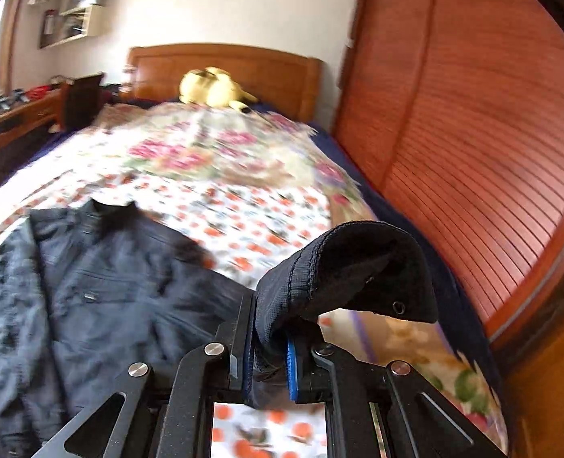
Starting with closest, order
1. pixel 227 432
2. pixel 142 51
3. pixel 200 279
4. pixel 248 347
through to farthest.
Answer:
pixel 248 347 < pixel 227 432 < pixel 200 279 < pixel 142 51

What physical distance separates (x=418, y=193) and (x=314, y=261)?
788 mm

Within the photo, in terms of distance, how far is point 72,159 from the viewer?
0.64 m

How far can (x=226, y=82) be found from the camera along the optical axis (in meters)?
1.36

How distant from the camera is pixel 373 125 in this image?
1063 mm

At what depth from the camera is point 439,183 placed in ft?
2.06

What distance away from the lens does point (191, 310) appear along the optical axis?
31.8cm

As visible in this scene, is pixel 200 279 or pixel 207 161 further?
pixel 207 161

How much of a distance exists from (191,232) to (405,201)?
707 millimetres

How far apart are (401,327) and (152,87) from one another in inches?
79.55

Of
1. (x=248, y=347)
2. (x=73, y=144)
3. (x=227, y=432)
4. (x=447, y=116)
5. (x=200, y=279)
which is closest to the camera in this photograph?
(x=248, y=347)

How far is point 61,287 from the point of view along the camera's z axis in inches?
11.40

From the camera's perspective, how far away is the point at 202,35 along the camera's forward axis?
135.8cm

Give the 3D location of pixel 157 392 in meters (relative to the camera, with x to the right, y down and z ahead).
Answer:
(-0.038, 0.050, 0.057)

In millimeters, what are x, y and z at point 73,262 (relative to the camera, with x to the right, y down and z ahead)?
(-391, 59, 342)

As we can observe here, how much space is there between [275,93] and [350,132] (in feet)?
2.35

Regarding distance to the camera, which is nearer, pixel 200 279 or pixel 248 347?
pixel 248 347

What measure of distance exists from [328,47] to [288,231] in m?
1.73

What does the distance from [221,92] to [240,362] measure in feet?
5.36

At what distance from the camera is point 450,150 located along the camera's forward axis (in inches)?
22.72

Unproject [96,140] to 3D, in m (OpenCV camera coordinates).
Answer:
(-0.804, -0.398, 0.813)

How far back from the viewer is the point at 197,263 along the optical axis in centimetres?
40.1
